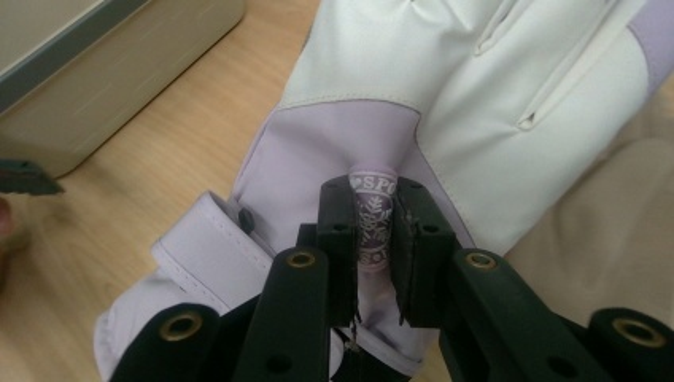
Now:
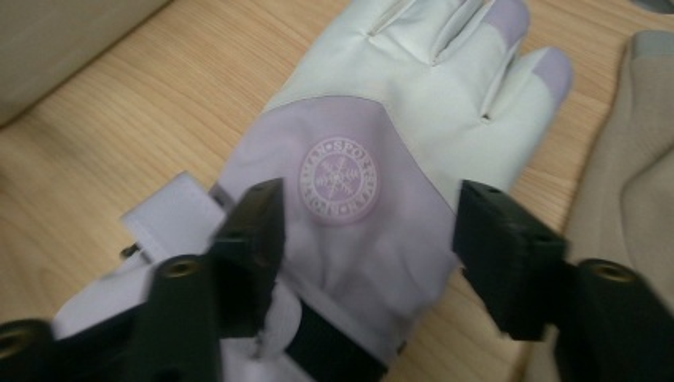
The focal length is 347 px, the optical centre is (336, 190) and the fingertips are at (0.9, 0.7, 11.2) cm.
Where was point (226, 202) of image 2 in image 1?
[257, 223]
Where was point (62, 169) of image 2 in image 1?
[117, 204]
